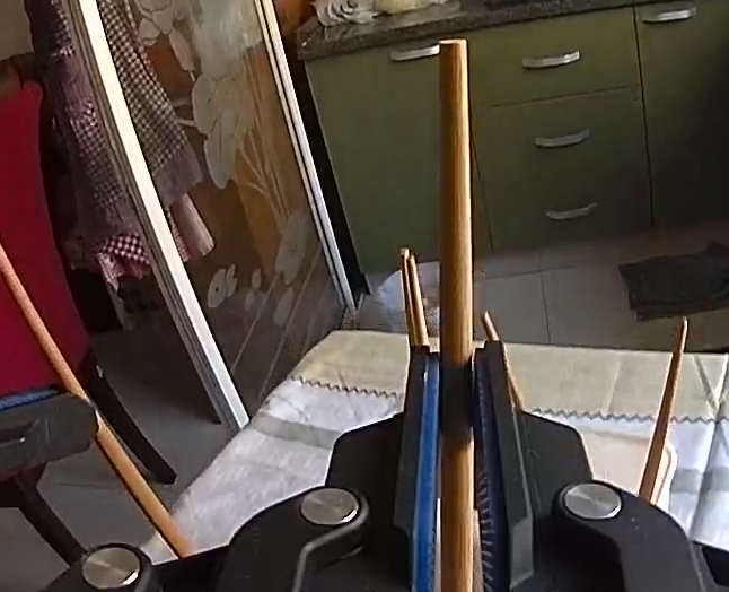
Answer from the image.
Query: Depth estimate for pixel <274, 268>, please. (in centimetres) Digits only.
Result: 152
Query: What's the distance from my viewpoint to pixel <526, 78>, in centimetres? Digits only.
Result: 168
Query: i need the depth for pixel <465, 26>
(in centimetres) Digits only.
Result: 163
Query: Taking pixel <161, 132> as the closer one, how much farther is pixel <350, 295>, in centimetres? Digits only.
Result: 91
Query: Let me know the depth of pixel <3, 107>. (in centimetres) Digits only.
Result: 103
